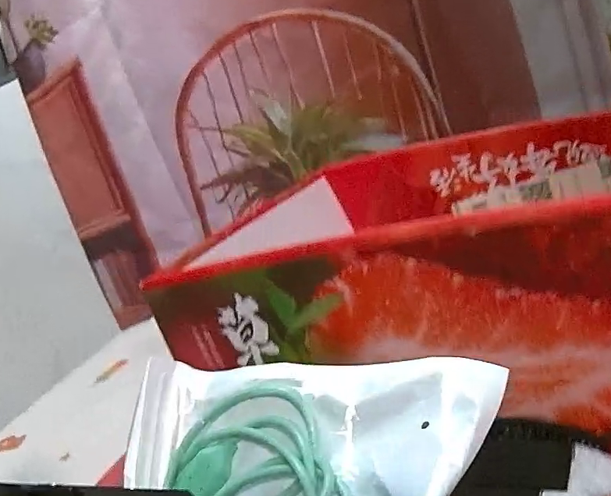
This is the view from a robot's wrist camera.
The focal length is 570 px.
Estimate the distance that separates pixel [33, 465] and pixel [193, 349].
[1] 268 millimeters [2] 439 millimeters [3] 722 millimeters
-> 1
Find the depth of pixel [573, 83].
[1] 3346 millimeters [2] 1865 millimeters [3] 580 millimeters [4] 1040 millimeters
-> 3
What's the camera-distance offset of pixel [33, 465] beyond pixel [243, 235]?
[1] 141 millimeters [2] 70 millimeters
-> 2
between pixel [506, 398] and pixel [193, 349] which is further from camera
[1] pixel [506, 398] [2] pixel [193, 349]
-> 2
